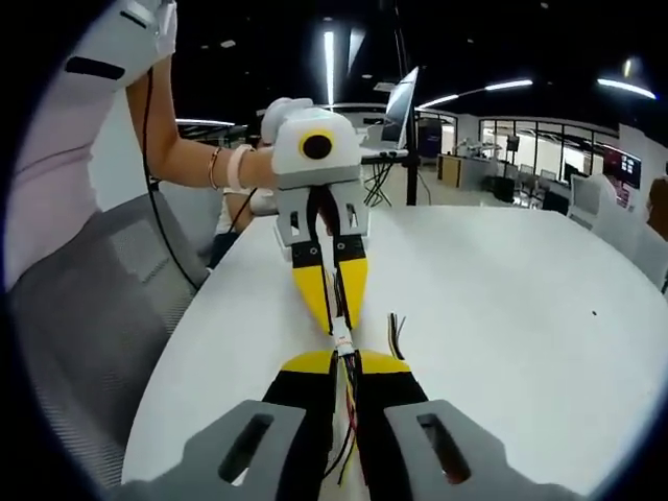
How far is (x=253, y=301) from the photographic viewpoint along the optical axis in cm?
25.9

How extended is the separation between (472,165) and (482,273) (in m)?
4.922

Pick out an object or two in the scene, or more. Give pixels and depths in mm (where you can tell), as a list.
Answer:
- white worktop (502,312): 208 mm
- connector (339,341): 134 mm
- cable (348,419)

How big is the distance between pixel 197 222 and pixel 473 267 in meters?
0.908

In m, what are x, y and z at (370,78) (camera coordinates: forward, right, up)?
(3.839, 0.640, 4.007)

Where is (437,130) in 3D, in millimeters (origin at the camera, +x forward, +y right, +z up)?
(4926, 2618, 3350)

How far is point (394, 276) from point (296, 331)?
0.498 ft

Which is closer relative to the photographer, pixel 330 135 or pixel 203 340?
pixel 330 135

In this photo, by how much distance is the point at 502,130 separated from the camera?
418.7 centimetres

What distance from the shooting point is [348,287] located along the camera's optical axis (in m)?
0.151

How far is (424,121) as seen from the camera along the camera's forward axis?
4.912 metres

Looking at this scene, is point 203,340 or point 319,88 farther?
point 319,88

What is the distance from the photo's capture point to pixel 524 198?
11.408 ft

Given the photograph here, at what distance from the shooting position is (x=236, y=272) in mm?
321

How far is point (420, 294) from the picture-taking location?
0.843ft

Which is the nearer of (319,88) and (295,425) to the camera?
(295,425)

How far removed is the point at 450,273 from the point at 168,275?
406 millimetres

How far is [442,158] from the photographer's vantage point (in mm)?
4527
